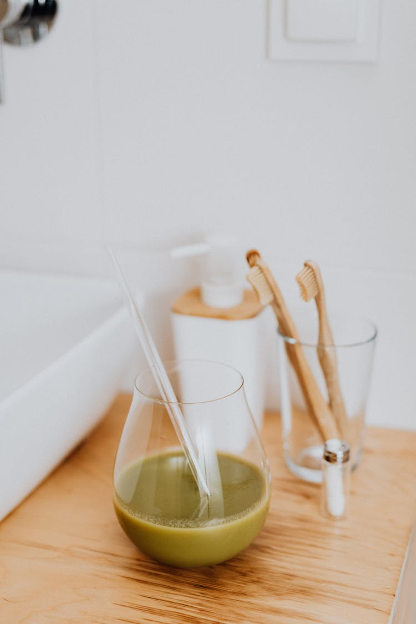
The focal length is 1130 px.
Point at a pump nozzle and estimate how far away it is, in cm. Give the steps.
Position in the image: (216, 269)
Edge pixels: (205, 236), (231, 307)
Size in the image = √((231 − 205)² + (307 − 236)²) = 76 px
Real size ≈ 5.9 cm
Depth = focal length × real size ÷ size in the image = 1130 × 5.9 ÷ 76 = 87.7 cm
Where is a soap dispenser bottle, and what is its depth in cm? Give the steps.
Position in the image: (221, 319)
Edge pixels: (199, 244), (259, 429)
Size in the image = √((259 − 199)² + (429 − 244)²) = 194 px
Real size ≈ 15.2 cm
Depth = focal length × real size ÷ size in the image = 1130 × 15.2 ÷ 194 = 88.5 cm
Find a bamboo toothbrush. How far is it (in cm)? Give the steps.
Position in the image: (293, 350)
Edge pixels: (252, 249), (330, 439)
Size in the image = √((330 − 252)² + (439 − 249)²) = 205 px
Real size ≈ 15.1 cm
Depth = focal length × real size ÷ size in the image = 1130 × 15.1 ÷ 205 = 83.2 cm
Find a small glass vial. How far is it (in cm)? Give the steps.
Position in the image: (335, 479)
Edge pixels: (334, 518), (336, 439)
Size in the image = √((336 − 334)² + (518 − 439)²) = 79 px
Real size ≈ 5.6 cm
Depth = focal length × real size ÷ size in the image = 1130 × 5.6 ÷ 79 = 80.1 cm
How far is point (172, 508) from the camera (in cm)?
71.2
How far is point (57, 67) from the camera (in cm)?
91.9
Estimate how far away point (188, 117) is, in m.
0.897
